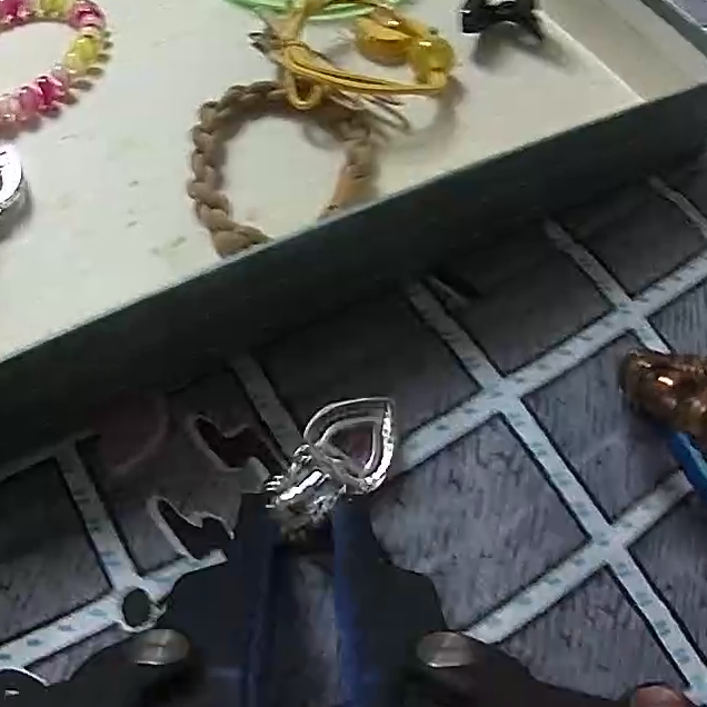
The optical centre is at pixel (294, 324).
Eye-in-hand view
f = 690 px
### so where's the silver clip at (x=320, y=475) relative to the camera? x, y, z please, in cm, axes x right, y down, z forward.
(0.3, 2.6, 13.3)

